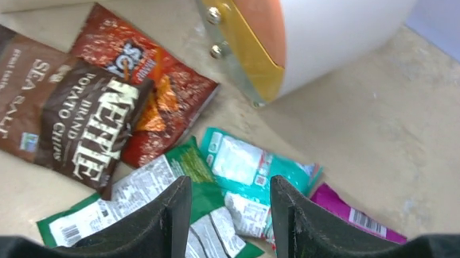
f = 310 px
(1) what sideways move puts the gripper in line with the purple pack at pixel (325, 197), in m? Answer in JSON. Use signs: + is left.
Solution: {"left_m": -0.119}
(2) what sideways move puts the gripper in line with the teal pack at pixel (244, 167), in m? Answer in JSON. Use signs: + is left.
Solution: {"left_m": -0.017}
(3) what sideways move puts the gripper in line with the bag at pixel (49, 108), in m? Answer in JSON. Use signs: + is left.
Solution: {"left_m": 0.244}
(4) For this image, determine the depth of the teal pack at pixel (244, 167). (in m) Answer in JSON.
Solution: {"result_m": 0.419}
